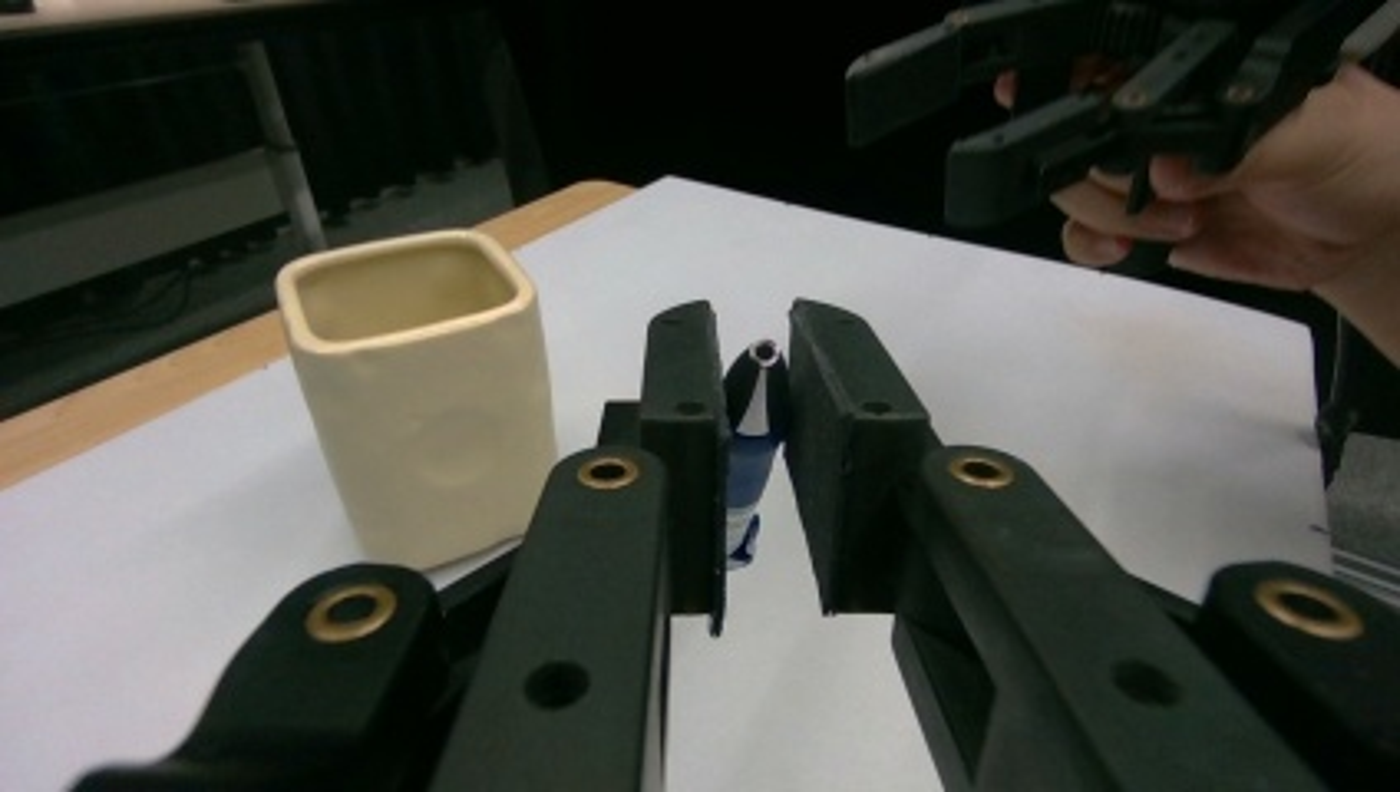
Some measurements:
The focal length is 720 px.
Operator: How wide do my fingers need to spread to hold the cup at (411, 308) (mm)?
Robot: 78 millimetres.
Operator: How long is the cup at (411, 308) from one end to the other (mm)?
Robot: 127 millimetres.
Operator: Now determine: the cup at (411, 308) or the blue pen at (754, 377), which is farther from the camera?
Robot: The cup.
